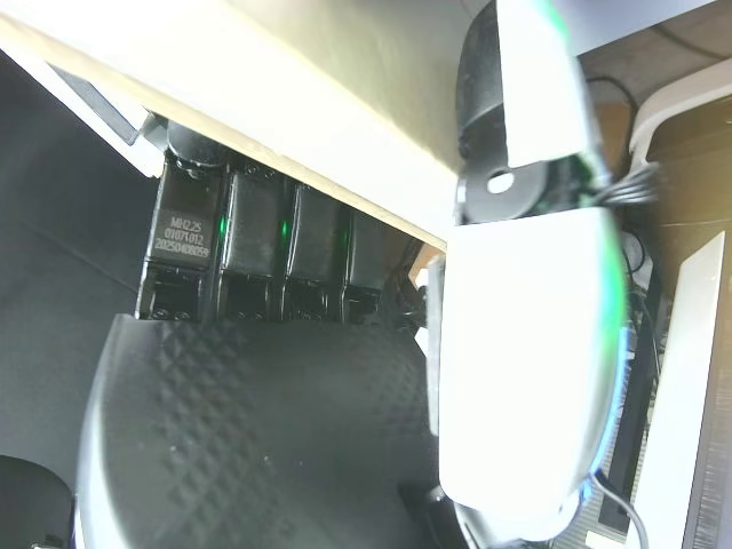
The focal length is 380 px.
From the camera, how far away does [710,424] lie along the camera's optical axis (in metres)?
0.499

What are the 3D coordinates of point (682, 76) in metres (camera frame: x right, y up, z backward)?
(0.531, 0.394, -0.639)

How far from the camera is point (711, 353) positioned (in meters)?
0.541

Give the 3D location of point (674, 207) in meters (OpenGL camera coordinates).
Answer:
(0.516, 0.164, -0.648)

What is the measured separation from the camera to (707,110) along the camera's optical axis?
57.8 centimetres

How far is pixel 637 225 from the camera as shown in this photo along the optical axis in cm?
73.1

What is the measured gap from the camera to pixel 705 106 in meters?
0.581

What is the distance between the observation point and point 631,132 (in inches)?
27.18

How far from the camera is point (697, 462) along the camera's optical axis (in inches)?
19.23

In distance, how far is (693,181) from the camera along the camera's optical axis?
600 millimetres

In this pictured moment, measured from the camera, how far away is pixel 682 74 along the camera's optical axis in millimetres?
638
